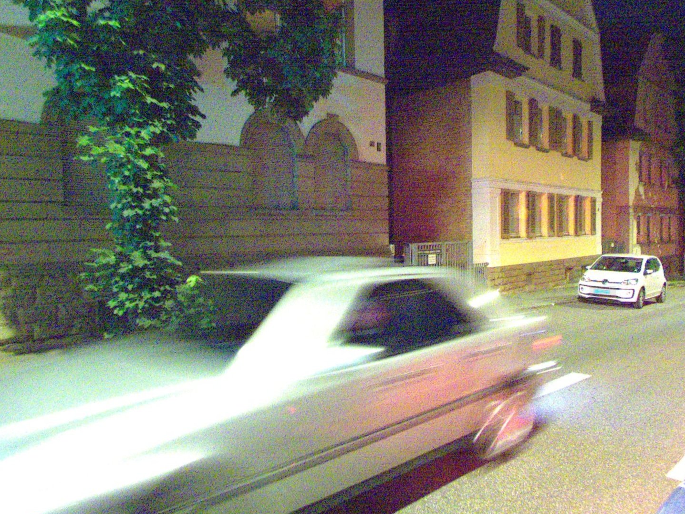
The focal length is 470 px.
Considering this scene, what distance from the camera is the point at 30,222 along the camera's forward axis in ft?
20.8

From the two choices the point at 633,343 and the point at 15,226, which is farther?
the point at 633,343

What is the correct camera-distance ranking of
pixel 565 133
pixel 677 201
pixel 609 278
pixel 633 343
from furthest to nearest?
pixel 677 201, pixel 565 133, pixel 609 278, pixel 633 343

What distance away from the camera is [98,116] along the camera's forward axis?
4.44m

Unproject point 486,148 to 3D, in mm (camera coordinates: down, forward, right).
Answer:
(-3254, 14948, 4433)

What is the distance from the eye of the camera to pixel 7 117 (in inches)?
243

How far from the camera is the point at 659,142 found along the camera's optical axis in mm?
26564

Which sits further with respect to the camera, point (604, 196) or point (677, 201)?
point (677, 201)

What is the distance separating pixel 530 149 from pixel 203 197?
1239cm

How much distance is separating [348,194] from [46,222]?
618 centimetres

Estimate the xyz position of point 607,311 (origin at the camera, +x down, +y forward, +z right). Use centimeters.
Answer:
(132, 1248, 669)

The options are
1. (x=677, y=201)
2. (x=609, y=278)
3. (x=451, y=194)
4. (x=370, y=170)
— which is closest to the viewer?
(x=370, y=170)

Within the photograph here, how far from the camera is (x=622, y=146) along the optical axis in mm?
24149

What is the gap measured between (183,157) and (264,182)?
1.78 meters

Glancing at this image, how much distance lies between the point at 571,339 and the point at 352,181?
17.4ft

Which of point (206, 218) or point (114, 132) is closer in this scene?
point (114, 132)

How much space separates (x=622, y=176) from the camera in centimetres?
2421

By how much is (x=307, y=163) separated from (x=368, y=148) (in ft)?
6.38

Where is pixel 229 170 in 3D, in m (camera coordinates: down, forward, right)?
(-1.52, 8.50, -2.08)

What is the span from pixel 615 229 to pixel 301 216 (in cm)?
2071

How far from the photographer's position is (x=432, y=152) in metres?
16.3

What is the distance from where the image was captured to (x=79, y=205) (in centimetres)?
676

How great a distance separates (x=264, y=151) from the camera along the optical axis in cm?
924
